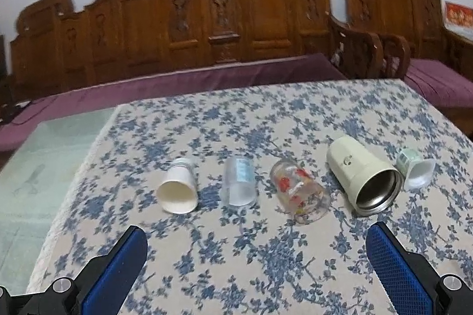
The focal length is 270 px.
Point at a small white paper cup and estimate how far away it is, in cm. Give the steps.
Position in the image: (178, 188)
Edge pixels: (158, 185), (197, 185)
Apparent size = 197 - 158 = 39 px
Actual size: about 6.3 cm
Depth = focal length * actual size / apparent size = 270 * 6.3 / 39 = 43.6 cm
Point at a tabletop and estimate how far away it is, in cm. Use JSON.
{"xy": [258, 313], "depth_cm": 30.0}
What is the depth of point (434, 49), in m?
1.40
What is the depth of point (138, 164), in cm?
56.1
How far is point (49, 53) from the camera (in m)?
1.28
